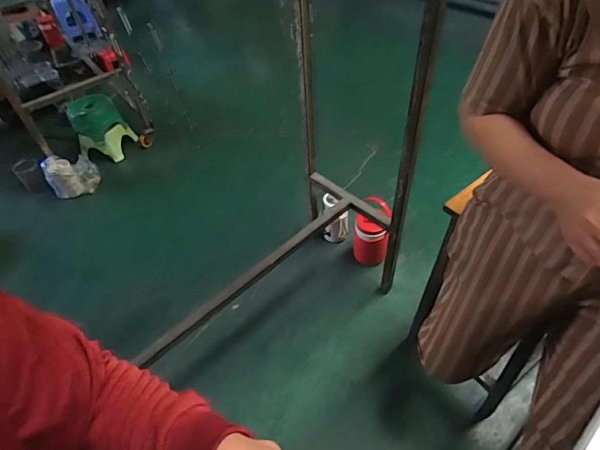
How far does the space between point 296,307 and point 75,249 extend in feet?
3.603

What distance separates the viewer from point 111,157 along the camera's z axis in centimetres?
184.8

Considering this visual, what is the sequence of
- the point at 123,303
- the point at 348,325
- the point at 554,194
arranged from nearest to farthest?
1. the point at 554,194
2. the point at 348,325
3. the point at 123,303

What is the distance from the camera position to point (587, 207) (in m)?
0.448

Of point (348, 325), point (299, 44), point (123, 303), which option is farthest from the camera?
point (123, 303)

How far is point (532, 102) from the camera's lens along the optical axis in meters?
0.574

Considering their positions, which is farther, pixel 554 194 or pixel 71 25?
pixel 71 25

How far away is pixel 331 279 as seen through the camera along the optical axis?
60.54 inches

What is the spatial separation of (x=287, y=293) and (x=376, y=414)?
19.71 inches

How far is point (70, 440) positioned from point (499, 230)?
2.161ft

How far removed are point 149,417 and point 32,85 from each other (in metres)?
2.200

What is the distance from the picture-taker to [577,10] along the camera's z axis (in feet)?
1.553

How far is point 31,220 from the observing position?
1777 mm

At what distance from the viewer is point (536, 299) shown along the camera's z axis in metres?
0.648

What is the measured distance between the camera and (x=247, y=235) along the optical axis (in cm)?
204.8

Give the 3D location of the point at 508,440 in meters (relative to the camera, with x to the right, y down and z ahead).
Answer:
(0.564, 0.582, 1.092)

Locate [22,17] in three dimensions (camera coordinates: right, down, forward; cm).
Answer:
(-145.8, -109.1, 212.6)

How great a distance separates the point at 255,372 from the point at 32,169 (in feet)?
4.212

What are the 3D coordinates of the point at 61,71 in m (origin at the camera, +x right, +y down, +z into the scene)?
(-1.230, -0.791, 2.082)

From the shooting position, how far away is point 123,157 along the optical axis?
190.1 cm

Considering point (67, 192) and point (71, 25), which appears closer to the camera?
point (67, 192)

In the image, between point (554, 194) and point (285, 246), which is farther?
point (285, 246)

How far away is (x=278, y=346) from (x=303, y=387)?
15.2 cm
